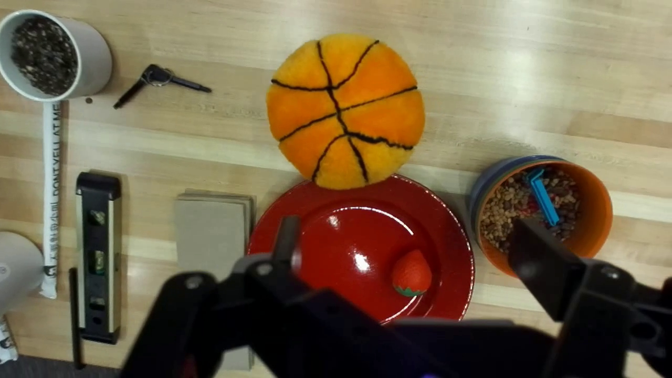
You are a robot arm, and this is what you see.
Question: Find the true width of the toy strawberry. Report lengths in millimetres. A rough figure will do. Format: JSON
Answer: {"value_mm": 46}

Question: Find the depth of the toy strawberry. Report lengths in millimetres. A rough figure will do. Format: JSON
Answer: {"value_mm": 415}

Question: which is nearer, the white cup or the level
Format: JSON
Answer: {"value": "white cup"}

